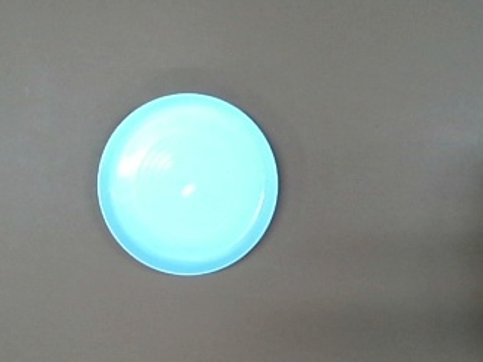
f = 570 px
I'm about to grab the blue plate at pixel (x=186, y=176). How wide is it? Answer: 19 centimeters
